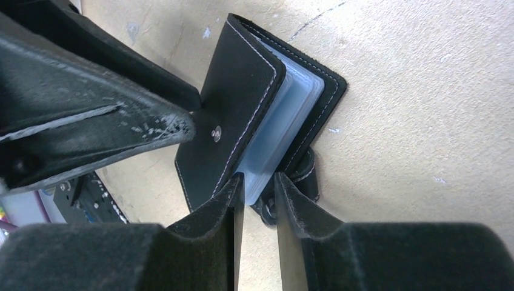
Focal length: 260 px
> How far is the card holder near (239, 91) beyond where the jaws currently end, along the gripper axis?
2.4 cm
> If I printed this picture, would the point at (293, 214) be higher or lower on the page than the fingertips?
lower
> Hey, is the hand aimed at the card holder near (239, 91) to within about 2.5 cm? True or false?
false
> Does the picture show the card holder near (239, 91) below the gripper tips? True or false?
false
